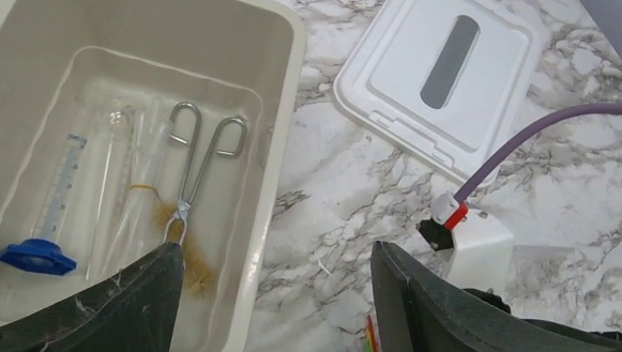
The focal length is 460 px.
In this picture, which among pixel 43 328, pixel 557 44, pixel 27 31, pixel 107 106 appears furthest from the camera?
pixel 557 44

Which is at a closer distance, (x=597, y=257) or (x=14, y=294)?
(x=14, y=294)

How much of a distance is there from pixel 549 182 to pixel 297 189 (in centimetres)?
31.9

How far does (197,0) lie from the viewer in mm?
371

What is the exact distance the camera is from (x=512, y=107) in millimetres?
580

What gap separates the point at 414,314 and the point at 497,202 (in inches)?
18.83

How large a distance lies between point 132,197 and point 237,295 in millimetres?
176

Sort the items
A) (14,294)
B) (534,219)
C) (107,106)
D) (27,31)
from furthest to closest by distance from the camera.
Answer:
(534,219), (107,106), (14,294), (27,31)

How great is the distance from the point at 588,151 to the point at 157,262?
63.2 cm

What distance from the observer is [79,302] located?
0.092 meters

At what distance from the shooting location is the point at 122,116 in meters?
0.443

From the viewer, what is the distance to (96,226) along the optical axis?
398mm

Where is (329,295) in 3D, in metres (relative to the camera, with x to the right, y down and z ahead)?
(0.017, 0.115, 0.439)

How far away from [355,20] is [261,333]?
394 mm

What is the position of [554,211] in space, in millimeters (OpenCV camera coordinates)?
(288, 42, 552)

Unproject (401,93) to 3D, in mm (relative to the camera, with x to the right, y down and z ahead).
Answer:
(105, -95, 543)

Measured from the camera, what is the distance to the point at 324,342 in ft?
1.377

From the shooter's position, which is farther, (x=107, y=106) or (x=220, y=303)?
(x=107, y=106)

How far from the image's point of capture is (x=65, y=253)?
384 millimetres

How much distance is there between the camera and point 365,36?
0.568m

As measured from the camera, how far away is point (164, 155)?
442 mm

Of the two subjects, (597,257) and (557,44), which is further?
(557,44)

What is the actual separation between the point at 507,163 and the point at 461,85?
0.110 meters
